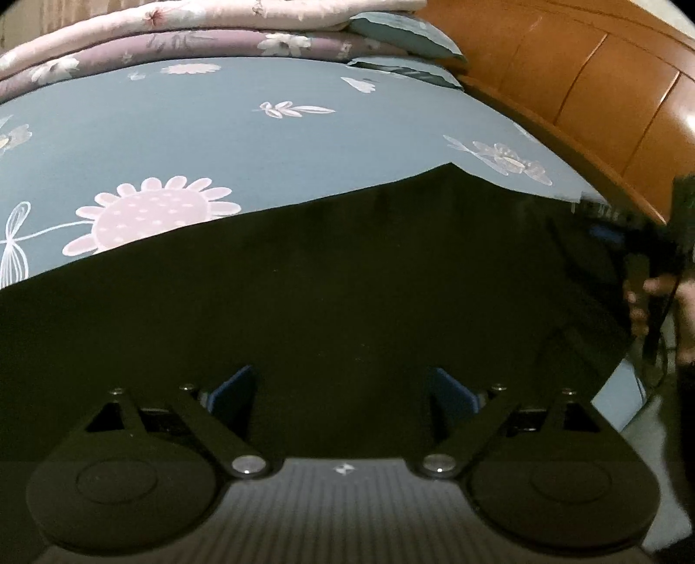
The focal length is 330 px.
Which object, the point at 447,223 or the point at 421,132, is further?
the point at 421,132

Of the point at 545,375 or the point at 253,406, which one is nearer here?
the point at 253,406

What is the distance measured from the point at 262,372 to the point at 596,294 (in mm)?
335

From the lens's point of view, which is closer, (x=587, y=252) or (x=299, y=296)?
(x=299, y=296)

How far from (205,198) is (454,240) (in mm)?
210

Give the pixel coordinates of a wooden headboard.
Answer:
(586, 87)

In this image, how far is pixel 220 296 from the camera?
17.3 cm

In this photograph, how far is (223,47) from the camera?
2.280 feet

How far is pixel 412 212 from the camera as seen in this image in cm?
26.5

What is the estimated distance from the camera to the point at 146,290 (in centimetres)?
16.1

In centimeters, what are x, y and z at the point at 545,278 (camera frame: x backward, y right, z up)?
(-25.8, 18.9, 1.3)

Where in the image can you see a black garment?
(347, 282)

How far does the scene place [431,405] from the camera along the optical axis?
0.16m

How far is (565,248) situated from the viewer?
0.985 feet

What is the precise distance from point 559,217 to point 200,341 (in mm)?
400

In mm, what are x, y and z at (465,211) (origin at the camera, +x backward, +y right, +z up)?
(-287, 117, 78)

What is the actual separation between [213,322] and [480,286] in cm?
18.6

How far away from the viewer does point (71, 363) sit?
123mm

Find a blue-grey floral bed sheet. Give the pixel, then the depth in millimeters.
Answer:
[216, 129], 336 millimeters

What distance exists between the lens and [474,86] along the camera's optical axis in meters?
0.90
